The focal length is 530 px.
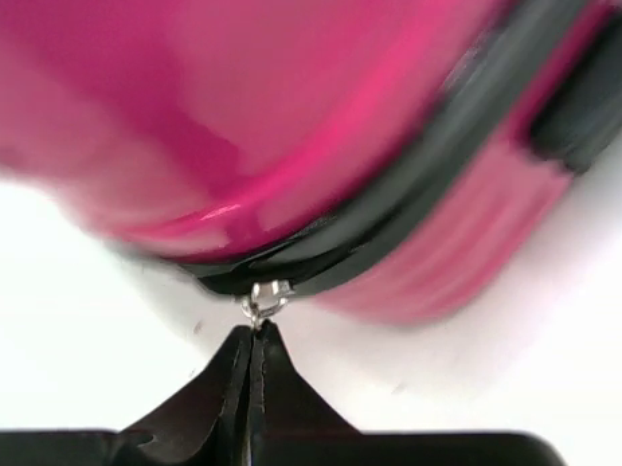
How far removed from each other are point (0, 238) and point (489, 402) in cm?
45.3

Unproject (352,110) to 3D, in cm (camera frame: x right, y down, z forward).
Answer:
(0.9, -2.5, 11.4)

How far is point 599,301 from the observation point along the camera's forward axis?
202 millimetres

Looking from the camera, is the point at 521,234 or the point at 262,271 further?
the point at 521,234

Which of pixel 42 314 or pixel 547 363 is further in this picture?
pixel 42 314

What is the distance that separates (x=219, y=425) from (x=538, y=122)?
125 mm

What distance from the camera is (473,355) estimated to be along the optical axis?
0.720ft

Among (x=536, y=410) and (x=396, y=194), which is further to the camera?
(x=536, y=410)

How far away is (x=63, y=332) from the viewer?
1.236 feet

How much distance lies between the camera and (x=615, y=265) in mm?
203

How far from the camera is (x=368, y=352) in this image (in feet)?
0.802

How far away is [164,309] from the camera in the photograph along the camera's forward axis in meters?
0.326

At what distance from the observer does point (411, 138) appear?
121 mm

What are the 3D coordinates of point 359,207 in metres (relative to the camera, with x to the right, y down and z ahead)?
(0.011, -0.006, 0.124)

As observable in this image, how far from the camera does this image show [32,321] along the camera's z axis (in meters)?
0.405

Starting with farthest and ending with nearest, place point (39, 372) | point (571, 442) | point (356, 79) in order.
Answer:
point (39, 372) → point (571, 442) → point (356, 79)

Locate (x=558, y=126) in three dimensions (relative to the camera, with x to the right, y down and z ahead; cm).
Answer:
(6.8, -2.9, 15.3)

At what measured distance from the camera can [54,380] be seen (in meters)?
0.366

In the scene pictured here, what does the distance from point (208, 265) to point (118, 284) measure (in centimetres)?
25.9

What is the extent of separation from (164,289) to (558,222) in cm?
22.7

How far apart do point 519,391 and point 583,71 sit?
118 millimetres

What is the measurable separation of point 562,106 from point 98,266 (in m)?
0.324

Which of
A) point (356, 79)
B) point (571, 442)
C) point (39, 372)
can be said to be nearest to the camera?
point (356, 79)
